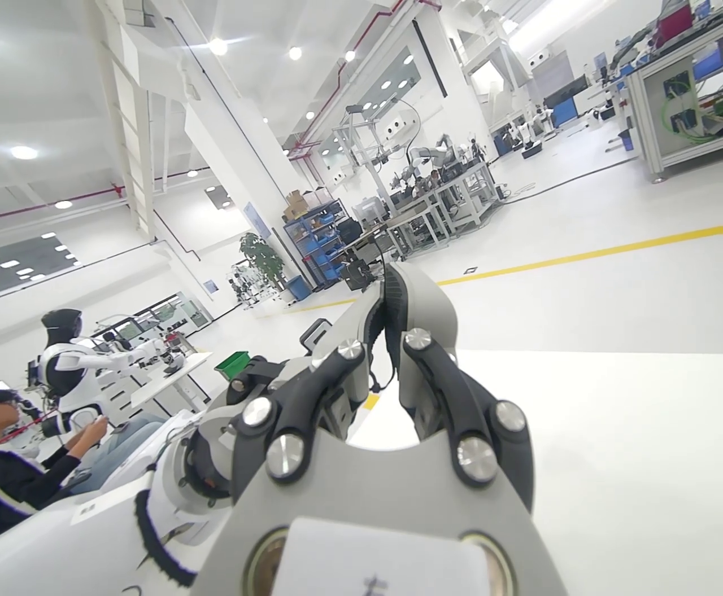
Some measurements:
Along the camera's viewing axis, the spot at pixel (374,28) is 5.19 metres out.
The distance from the camera to the spot at pixel (396,204) is 4.41 metres.
Depth-wise, of the spot at pixel (485,244) and the spot at pixel (392,244), the nearer is the spot at pixel (485,244).
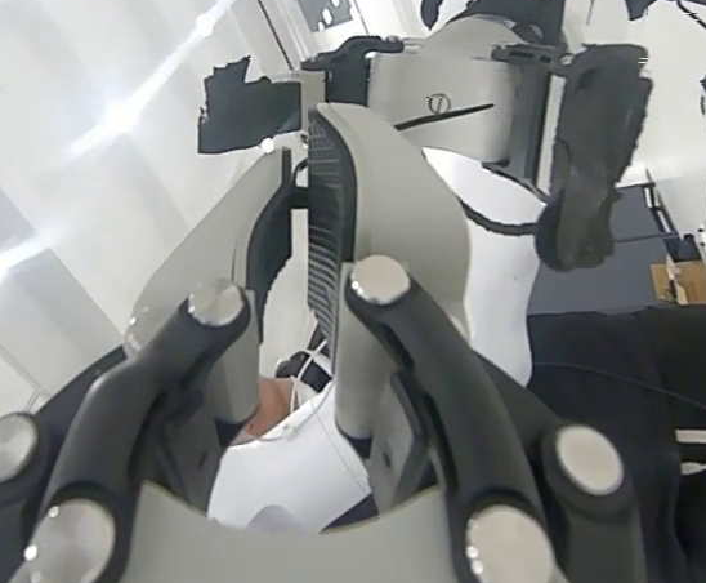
Along the camera's viewing axis, the spot at pixel (281,221) is 0.11 metres out.
The distance from the camera to the spot at pixel (14,12) is 4.38 metres.
Depth-wise, of the spot at pixel (68,148) and the spot at pixel (509,421), the nearer is the spot at pixel (509,421).
